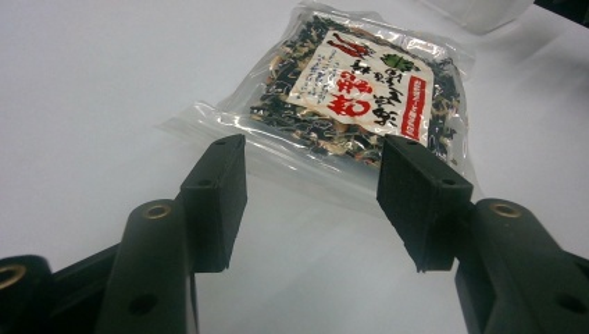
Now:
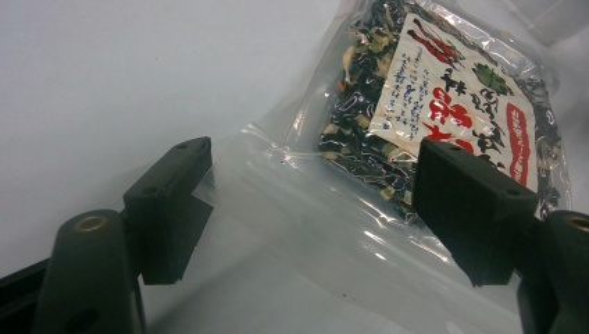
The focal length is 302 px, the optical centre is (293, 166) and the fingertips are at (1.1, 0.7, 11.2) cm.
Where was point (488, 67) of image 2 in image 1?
[397, 55]
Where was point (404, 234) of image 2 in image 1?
[309, 156]
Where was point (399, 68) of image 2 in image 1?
[314, 64]
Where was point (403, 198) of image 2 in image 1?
[309, 136]
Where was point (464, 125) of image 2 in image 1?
[365, 92]
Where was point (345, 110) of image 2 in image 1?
[269, 92]
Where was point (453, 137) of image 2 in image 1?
[354, 99]
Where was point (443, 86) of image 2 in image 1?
[350, 70]
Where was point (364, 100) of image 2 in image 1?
[285, 86]
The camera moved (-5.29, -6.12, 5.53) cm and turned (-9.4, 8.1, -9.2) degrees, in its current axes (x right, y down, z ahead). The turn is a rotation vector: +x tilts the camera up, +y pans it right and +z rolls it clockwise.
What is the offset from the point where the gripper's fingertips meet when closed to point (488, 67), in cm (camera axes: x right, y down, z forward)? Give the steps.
In image 1: (397, 55)
Lens distortion: small
With the camera's turn undone = (397, 55) rotated by (9.4, -8.1, 9.2) degrees = (378, 17)
Shift in x = 378 - 488 = -110 px
Pixels from centre = 378 - 293 = 85 px
Depth = (focal length * move right - pixels from centre * move ahead) / shift = (302 * (-5.29) - 85 * 5.53) / (-110) = (-1597.58 - 470.05) / (-110) = -2067.63 / (-110) = 18.8 cm
Right of the camera ≈ 12.3 cm
Down from the camera ≈ -6.2 cm
Offset = (right, down, depth) - fingertips = (12.3, -6.2, 18.8) - (1.1, 0.7, 11.2) = (11.2, -6.9, 7.6) cm
Would the fingertips close on that exact spot? no
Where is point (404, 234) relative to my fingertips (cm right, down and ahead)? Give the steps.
In image 1: (309, 156)
Lens distortion: small
With the camera's turn undone = (309, 156) rotated by (9.4, -8.1, 9.2) degrees = (272, 105)
Shift in x = 272 - 404 = -132 px
Pixels from centre = 272 - 293 = -21 px
Depth = (focal length * move right - pixels from centre * move ahead) / shift = (302 * (-5.29) - (-21) * 5.53) / (-132) = (-1597.58 - (-116.13)) / (-132) = -1481.45 / (-132) = 11.2 cm
Right of the camera = (x - centre x) * depth / focal length = (404 - 293) * 11.2 / 302 = 4.1 cm
Down from the camera = (y - centre y) * depth / focal length = (234 - 166) * 11.2 / 302 = 2.5 cm
Offset = (right, down, depth) - fingertips = (4.1, 2.5, 11.2) - (1.1, 0.7, 11.2) = (3.0, 1.8, 0.0) cm
Would the fingertips close on that exact spot? maybe
